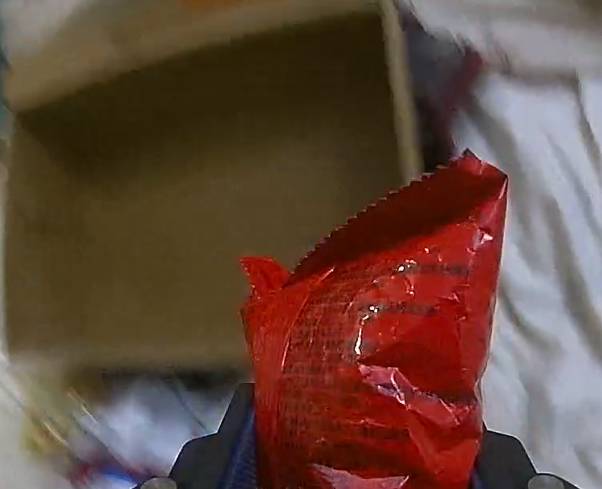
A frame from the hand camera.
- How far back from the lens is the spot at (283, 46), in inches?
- 11.1 in
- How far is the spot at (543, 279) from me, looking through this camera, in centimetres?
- 28.0 cm
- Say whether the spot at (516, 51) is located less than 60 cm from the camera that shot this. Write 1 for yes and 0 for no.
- 1
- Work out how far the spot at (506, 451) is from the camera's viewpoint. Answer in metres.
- 0.082 m
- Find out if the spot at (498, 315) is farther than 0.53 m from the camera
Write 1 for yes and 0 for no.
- 0
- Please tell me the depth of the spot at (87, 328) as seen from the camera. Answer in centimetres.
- 37.8 cm
